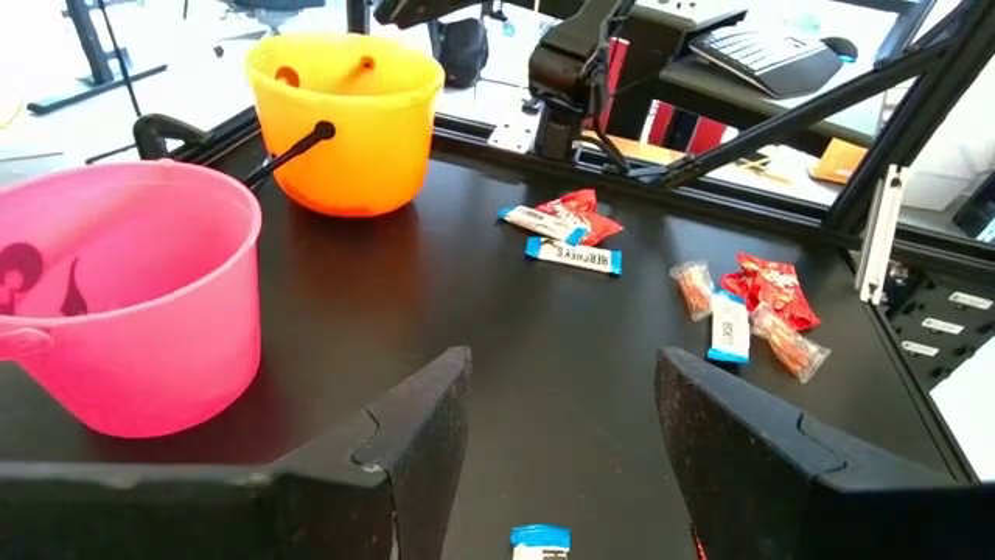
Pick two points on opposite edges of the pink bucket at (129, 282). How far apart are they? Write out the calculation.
True size: about 16.8 cm
Edge pixels: (130, 164), (130, 436)
Size in the image = 436 - 164 = 272 px
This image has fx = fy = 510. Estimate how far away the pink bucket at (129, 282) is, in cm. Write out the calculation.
Depth = focal length * true size / size in the image = 510 * 16.8 / 272 = 31.5 cm
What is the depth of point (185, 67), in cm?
277.8
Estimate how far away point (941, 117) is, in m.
0.499
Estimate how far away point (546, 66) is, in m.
0.553
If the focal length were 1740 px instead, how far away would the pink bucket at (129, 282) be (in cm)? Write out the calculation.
Depth = focal length * true size / size in the image = 1740 * 16.8 / 272 = 107.5 cm
